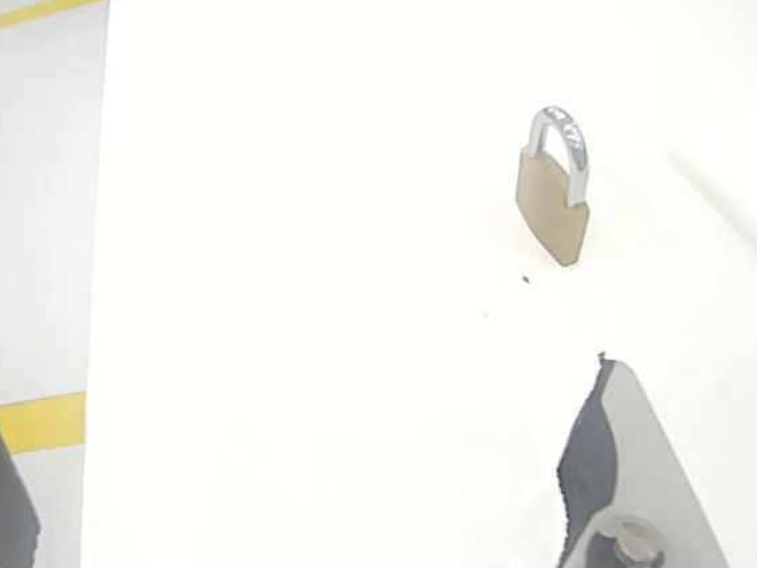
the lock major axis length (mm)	64
